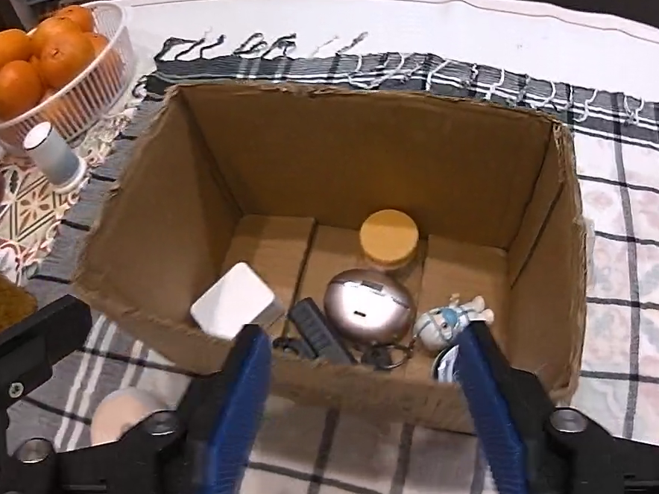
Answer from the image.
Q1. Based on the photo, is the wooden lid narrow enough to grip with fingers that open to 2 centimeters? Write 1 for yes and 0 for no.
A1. 0

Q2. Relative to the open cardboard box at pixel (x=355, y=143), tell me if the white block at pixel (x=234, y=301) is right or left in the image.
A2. left

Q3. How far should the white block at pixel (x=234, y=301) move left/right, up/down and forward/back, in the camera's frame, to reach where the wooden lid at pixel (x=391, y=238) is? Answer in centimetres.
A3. right: 10.7 centimeters, up: 4.4 centimeters, forward: 0.8 centimeters

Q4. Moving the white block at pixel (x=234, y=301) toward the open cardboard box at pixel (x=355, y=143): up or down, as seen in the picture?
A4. up

